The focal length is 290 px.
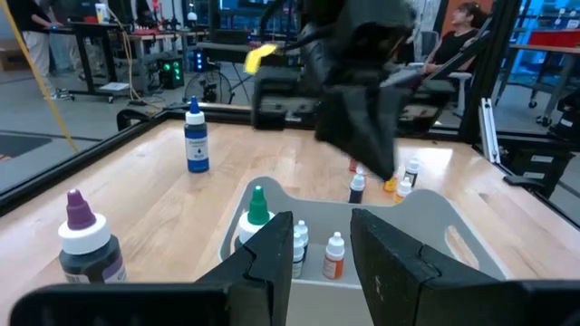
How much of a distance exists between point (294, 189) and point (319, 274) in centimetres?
16.9

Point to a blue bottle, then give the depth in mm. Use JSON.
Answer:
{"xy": [196, 137], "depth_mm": 437}

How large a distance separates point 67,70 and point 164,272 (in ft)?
15.340

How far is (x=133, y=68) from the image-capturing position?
362.5 centimetres

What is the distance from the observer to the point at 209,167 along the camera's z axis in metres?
0.480

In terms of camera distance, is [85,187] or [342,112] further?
[85,187]

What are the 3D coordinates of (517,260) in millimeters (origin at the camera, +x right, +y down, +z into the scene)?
(247, 104, 318)

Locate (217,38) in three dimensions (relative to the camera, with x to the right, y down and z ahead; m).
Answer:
(-0.292, -0.499, 1.143)

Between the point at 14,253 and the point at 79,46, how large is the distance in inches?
160.60

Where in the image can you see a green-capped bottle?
(256, 215)

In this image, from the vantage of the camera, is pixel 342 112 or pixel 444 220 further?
pixel 444 220

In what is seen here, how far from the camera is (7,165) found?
6.851 feet

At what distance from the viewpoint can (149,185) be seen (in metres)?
0.420

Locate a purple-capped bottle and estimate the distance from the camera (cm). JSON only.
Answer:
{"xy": [88, 240], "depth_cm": 18.2}

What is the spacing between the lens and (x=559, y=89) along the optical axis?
11.300 ft

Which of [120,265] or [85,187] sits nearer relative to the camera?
[120,265]

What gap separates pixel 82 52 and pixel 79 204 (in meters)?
4.200

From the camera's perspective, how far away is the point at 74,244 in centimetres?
17.8

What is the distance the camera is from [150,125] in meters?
0.636

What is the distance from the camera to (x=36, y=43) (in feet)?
10.872
